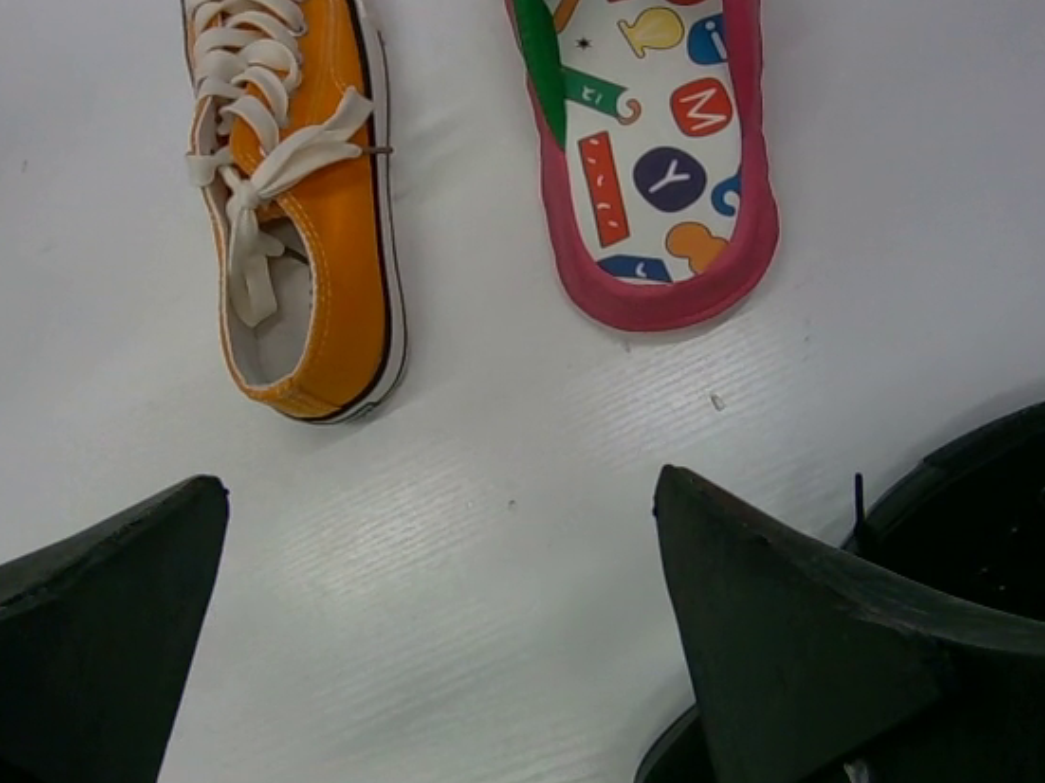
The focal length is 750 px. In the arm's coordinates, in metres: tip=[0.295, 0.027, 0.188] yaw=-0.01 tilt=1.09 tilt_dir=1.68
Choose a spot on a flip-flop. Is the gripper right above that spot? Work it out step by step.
Flip-flop: pixel (636, 21)
Going straight down, the gripper lands at: (549, 517)
Error right in the picture: about 0.046 m
Error up in the picture: about 0.186 m
Picture right, in the arm's axes = (cos(yaw), sin(yaw)) = (cos(-0.01), sin(-0.01)) = (1.000, -0.010)
Picture up, in the arm's axes = (-sin(yaw), cos(yaw)) = (0.010, 1.000)
Move = error right * picture right + error up * picture up = 0.046 * (1.000, -0.010) + 0.186 * (0.010, 1.000) = (0.048, 0.186) m
Target = tip + move = (0.295, 0.027) + (0.048, 0.186) = (0.343, 0.213) m
Distance to move = sqrt(0.048^2 + 0.186^2) = 0.192 m
Lined up (within 0.02 m)? 0.192 >= 0.02, so no
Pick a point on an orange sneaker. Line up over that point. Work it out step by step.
Orange sneaker: pixel (285, 55)
Going straight down, the gripper lands at: (549, 517)
Error right in the picture: about -0.090 m
Error up in the picture: about 0.180 m
Picture right, in the arm's axes = (cos(yaw), sin(yaw)) = (cos(-0.01), sin(-0.01)) = (1.000, -0.010)
Picture up, in the arm's axes = (-sin(yaw), cos(yaw)) = (0.010, 1.000)
Move = error right * picture right + error up * picture up = -0.090 * (1.000, -0.010) + 0.180 * (0.010, 1.000) = (-0.088, 0.181) m
Target = tip + move = (0.295, 0.027) + (-0.088, 0.181) = (0.207, 0.208) m
Distance to move = sqrt((-0.088)^2 + 0.181^2) = 0.201 m
Lined up before the move (within 0.02 m)? 0.201 >= 0.02, so no
